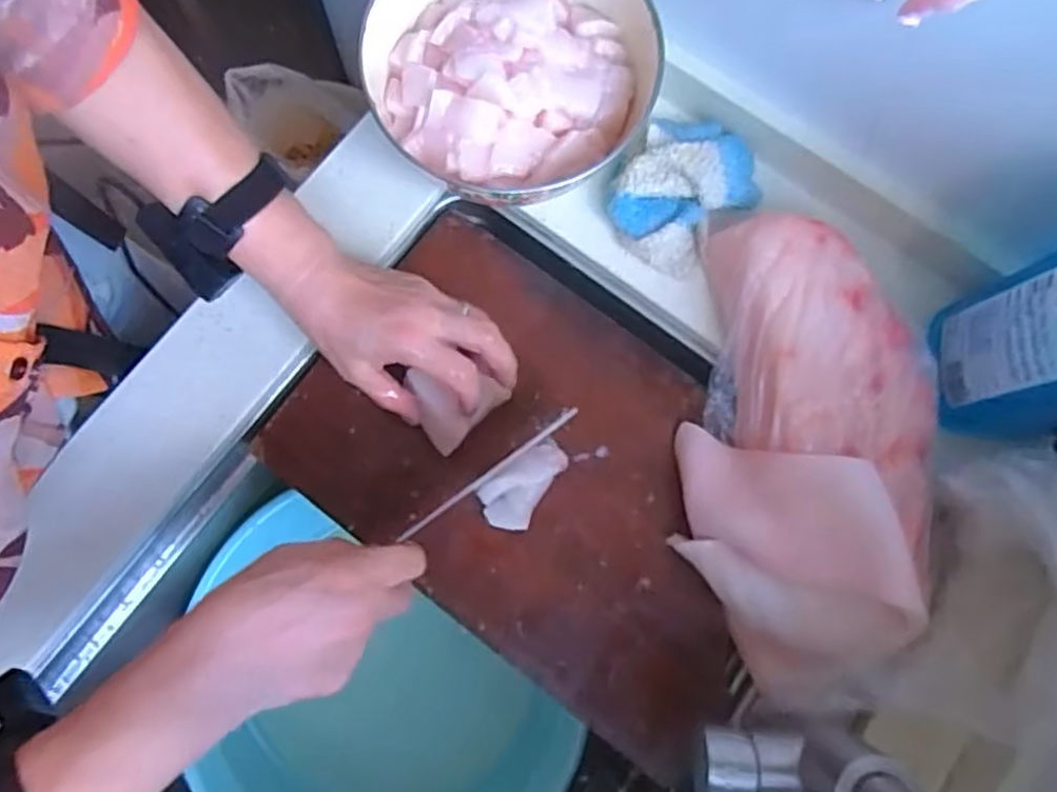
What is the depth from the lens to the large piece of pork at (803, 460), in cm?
47.8
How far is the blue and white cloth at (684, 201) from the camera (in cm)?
54.0
